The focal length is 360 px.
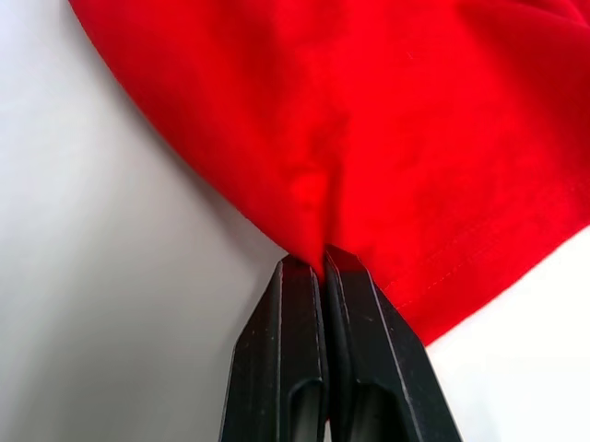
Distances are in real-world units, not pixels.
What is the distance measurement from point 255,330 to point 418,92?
9.7cm

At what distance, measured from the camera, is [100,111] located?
0.369 ft

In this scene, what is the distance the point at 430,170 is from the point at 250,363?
0.079 m

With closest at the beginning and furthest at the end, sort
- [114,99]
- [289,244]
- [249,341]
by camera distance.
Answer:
[249,341] → [289,244] → [114,99]

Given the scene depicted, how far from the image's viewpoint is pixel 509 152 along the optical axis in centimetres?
11.7

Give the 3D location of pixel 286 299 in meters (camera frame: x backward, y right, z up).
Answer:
(-0.069, -0.001, -0.015)

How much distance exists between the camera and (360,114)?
0.112 metres

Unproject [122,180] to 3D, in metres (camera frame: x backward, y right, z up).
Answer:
(-0.105, -0.050, 0.011)

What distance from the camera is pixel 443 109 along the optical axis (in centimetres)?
12.0

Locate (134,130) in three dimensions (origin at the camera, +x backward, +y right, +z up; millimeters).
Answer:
(-110, -49, 27)

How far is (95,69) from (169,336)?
0.294 feet

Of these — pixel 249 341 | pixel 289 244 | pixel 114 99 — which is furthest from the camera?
pixel 114 99

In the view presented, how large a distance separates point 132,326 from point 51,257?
30 millimetres

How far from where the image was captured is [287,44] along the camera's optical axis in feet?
0.372

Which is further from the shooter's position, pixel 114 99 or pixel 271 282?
pixel 114 99

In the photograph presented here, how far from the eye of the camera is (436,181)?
4.27 inches

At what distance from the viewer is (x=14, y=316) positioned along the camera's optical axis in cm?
9.0

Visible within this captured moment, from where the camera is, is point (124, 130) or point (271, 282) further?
point (124, 130)

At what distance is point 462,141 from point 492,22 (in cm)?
5.7

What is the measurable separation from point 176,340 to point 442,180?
8.7 centimetres

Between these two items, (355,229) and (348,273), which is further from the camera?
(355,229)

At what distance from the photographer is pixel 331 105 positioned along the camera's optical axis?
0.362 feet

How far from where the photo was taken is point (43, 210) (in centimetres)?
10.1
